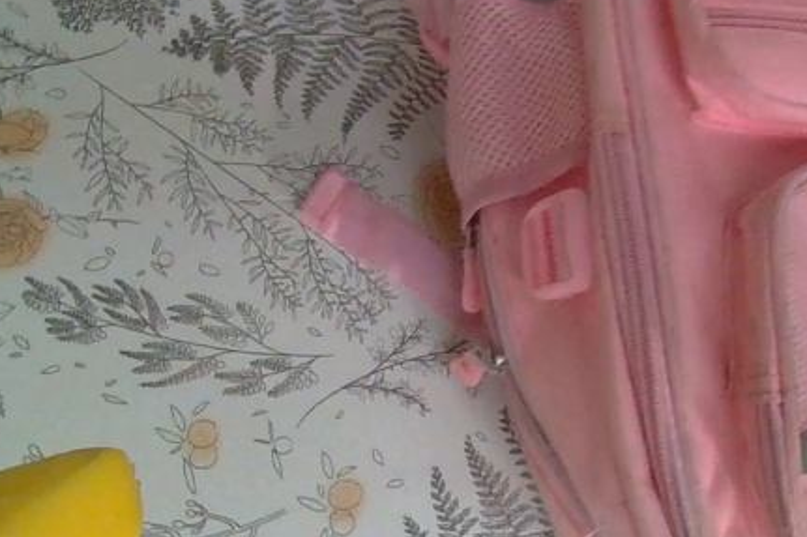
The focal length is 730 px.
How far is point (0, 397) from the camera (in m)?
0.25
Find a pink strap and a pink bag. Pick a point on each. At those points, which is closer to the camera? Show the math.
Pink strap: at (339, 210), depth ~ 30.7 cm
Pink bag: at (755, 36), depth ~ 23.3 cm
Comparison: 23.3 < 30.7
Closer to the camera: pink bag
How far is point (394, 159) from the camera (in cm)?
32.2
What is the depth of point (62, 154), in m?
0.28
